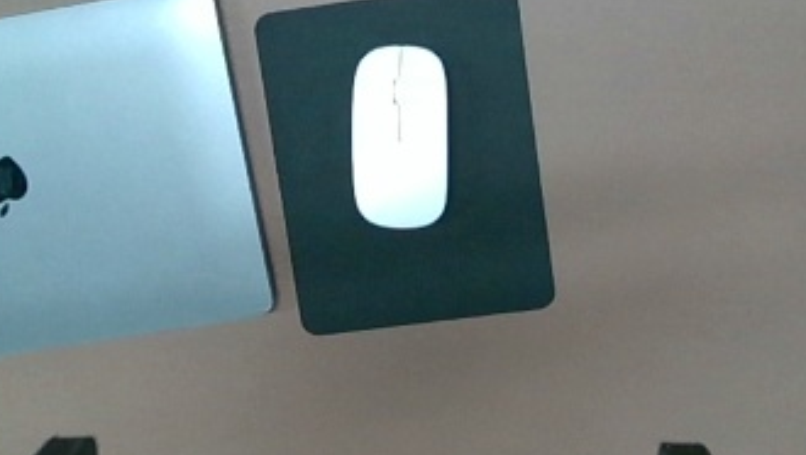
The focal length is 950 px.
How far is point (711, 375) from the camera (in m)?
0.603
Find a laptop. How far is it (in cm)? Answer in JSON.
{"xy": [1, 187], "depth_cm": 59.6}
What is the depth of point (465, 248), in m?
0.598
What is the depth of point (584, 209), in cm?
59.2
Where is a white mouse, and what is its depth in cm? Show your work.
Position in the image: (401, 84)
Edges: (400, 45), (400, 228)
Size in pixels = 228 - 45 = 183 px
True size ≈ 11.3 cm
Distance = focal length · true size / size in pixels = 950 · 11.3 / 183 = 58.7 cm
